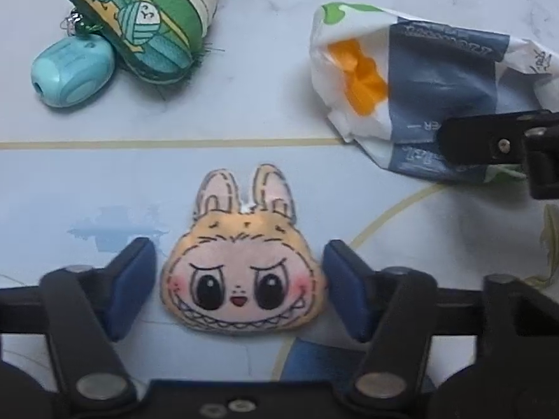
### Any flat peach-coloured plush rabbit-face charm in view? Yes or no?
Yes

